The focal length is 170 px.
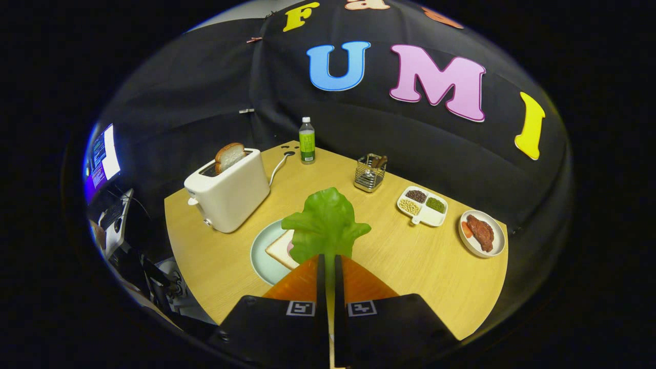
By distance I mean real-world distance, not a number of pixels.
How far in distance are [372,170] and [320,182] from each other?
0.181m

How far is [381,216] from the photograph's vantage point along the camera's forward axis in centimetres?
43.3

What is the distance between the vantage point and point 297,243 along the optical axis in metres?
0.161

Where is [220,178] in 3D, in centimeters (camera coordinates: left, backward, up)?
(23.4, -29.5, 3.0)

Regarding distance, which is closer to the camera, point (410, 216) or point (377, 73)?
point (410, 216)

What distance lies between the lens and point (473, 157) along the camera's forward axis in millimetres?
430

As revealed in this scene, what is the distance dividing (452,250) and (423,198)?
211 mm

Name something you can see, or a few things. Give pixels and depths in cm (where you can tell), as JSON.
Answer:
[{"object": "monitor", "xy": [102, 161]}, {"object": "pale green plate", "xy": [260, 254], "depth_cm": 29.3}, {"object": "leafy greens", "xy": [325, 223]}, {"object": "round dish", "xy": [491, 247]}, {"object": "green-labelled bottle", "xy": [307, 141], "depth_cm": 60.1}, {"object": "white toaster", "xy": [228, 190], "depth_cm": 32.3}]

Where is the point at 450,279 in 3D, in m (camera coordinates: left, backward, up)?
(-0.264, -0.254, -0.226)

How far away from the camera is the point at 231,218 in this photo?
34.3 cm

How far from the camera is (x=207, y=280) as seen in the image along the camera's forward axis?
23.2 centimetres

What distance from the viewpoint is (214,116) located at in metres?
0.744

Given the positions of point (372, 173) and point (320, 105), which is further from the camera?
point (320, 105)

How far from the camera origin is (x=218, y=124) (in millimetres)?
791

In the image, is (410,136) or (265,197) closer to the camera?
(265,197)

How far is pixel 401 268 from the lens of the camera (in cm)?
29.8

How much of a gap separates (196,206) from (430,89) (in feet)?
2.605

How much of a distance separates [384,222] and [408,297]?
36.3 cm
